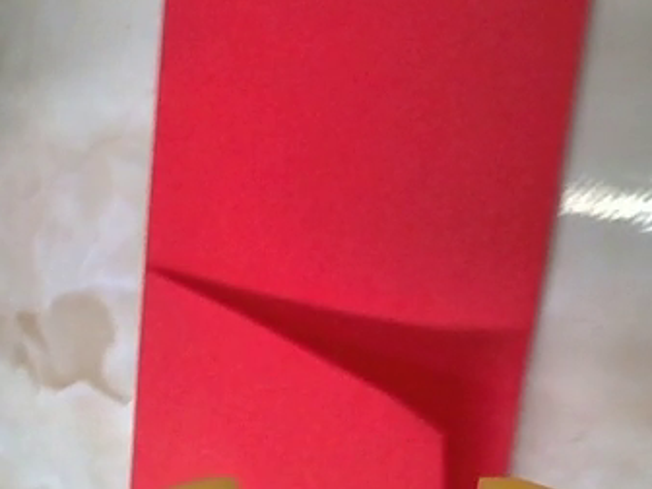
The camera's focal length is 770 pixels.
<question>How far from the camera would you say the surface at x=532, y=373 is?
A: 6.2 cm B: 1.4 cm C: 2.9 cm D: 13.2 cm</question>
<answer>D</answer>
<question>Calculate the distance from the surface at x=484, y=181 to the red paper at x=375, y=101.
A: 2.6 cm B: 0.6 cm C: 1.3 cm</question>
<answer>A</answer>
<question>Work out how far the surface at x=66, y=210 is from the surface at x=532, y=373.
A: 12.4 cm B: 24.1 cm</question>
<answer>A</answer>
